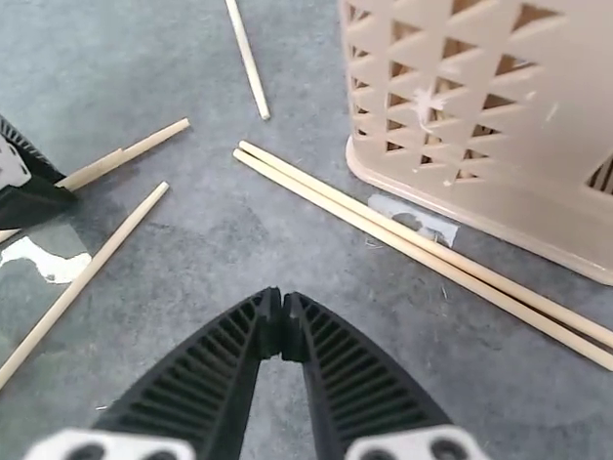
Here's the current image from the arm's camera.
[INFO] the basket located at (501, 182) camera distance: 6.6in
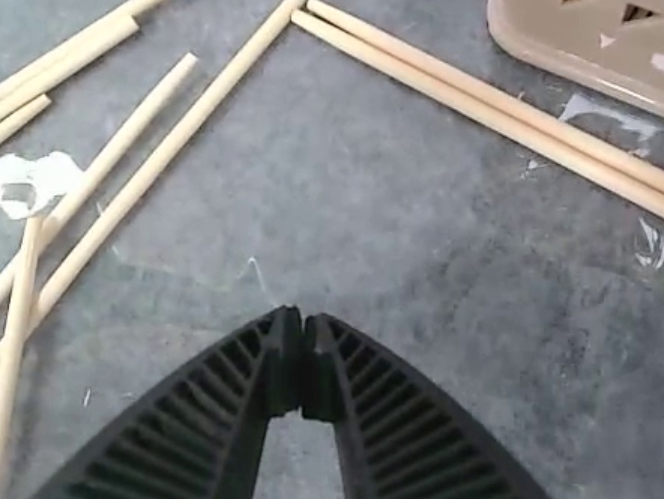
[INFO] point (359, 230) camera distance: 7.8in
